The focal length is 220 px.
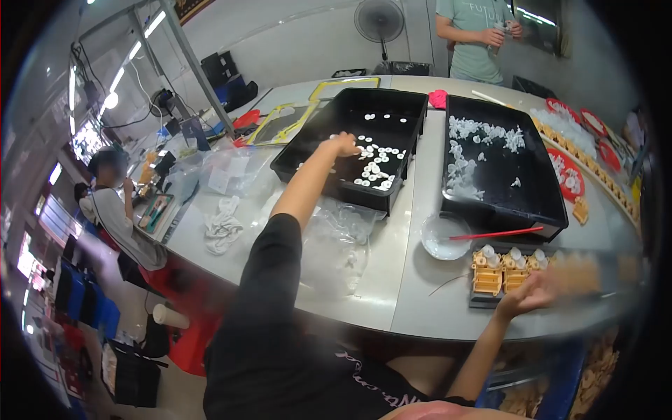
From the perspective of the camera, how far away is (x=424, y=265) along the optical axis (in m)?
0.41

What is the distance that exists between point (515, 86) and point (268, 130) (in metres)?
1.83

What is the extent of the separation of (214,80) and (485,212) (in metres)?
2.87

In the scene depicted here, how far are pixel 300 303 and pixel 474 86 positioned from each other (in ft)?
3.97

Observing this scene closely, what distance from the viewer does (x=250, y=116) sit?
1023 millimetres

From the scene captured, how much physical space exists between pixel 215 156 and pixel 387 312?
0.77 metres

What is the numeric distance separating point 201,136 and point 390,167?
0.92 metres

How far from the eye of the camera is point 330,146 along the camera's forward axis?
1.518 ft

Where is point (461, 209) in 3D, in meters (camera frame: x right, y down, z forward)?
(0.267, 0.005, 0.375)

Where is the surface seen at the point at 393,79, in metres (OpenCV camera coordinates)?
(0.345, -0.672, 0.958)

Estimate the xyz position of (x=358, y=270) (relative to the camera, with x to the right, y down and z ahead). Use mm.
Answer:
(65, 134, 441)

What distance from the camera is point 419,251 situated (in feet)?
1.43

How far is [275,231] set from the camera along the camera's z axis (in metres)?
0.30

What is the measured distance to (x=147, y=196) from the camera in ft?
2.85

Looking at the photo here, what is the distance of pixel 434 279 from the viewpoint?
38.5 centimetres

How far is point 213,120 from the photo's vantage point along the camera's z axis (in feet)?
3.24

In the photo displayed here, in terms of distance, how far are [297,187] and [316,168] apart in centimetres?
5.6

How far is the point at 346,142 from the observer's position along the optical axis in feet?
1.69
